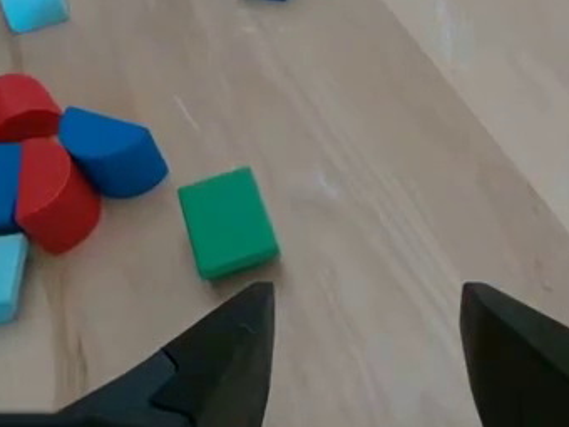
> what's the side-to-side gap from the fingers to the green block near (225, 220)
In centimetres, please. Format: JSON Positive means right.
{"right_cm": -4.3}
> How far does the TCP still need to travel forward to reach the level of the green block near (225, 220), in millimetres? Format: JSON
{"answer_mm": 90}
